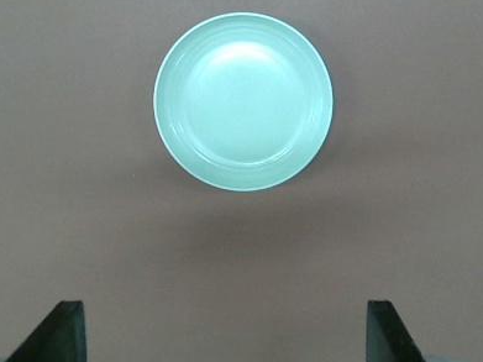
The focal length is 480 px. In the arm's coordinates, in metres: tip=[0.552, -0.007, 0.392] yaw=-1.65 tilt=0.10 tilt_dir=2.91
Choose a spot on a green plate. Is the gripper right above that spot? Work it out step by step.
Green plate: pixel (243, 90)
Going straight down, the gripper lands at: (253, 121)
Offset right in the image ≈ -0.010 m
Offset up in the image ≈ 0.036 m
Image right, in the arm's axes = (cos(yaw), sin(yaw)) = (cos(-1.65), sin(-1.65)) = (-0.079, -0.997)
Image up, in the arm's axes = (-sin(yaw), cos(yaw)) = (0.997, -0.079)
Move = offset right × image right + offset up × image up = -0.010 × (-0.079, -0.997) + 0.036 × (0.997, -0.079) = (0.037, 0.007) m
Goal = tip + move = (0.552, -0.007) + (0.037, 0.007) = (0.589, 0.000) m
Length of the move = √(0.037² + 0.007²) = 0.038 m
Lined up (within 0.02 m)? 0.038 ≥ 0.02, so no
